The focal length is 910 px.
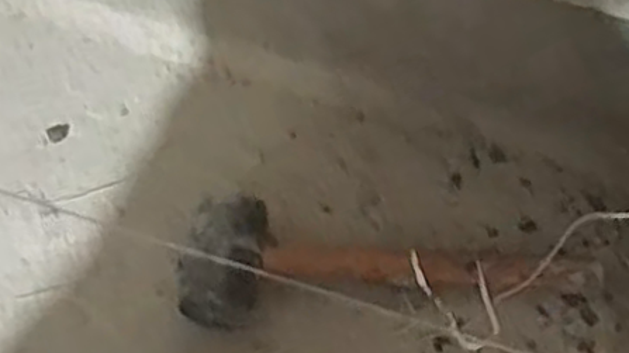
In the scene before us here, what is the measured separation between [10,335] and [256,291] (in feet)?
0.632

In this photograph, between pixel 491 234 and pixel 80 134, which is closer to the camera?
pixel 491 234

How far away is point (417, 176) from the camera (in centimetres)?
81.4

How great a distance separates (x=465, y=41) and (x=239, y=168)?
23.3 cm

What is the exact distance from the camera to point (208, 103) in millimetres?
858

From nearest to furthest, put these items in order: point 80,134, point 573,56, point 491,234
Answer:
point 573,56 < point 491,234 < point 80,134

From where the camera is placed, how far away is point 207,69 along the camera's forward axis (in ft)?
2.849

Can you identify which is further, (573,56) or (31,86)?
(31,86)

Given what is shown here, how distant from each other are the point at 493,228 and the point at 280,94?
0.232 metres

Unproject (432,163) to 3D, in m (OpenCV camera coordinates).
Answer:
(0.106, -0.011, 0.814)

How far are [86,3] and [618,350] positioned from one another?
0.579m

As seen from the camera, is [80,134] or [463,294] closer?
[463,294]

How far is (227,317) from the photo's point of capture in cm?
74.3

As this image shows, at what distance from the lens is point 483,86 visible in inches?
30.31

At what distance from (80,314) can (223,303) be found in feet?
0.383

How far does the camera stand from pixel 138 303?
76.8cm

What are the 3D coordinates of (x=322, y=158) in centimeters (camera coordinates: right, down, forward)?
(0.9, -1.7, 83.4)

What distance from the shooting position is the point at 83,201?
84.2 centimetres

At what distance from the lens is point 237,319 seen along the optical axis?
29.35 inches

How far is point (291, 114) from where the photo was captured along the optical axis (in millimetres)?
849

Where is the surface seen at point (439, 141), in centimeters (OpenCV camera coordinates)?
(11.2, -3.1, 81.5)

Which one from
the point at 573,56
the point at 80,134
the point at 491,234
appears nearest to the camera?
the point at 573,56

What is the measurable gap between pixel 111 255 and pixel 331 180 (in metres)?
0.191
